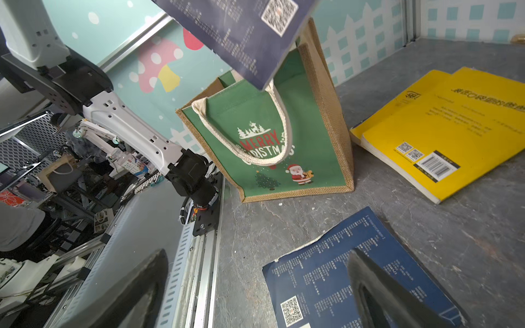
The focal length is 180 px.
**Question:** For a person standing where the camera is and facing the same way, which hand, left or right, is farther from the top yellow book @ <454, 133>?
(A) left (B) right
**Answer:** (A) left

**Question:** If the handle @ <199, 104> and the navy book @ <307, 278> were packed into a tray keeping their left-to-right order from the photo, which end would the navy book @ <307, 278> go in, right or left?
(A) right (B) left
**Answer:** (A) right

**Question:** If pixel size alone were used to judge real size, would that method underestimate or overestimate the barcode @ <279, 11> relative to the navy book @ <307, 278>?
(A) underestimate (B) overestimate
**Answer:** (B) overestimate

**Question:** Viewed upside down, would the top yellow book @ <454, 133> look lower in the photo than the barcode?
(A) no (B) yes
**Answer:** (A) no

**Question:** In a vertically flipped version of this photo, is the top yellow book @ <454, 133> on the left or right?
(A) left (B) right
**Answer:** (B) right

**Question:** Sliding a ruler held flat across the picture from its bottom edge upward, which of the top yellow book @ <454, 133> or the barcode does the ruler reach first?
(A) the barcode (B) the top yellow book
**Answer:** (B) the top yellow book

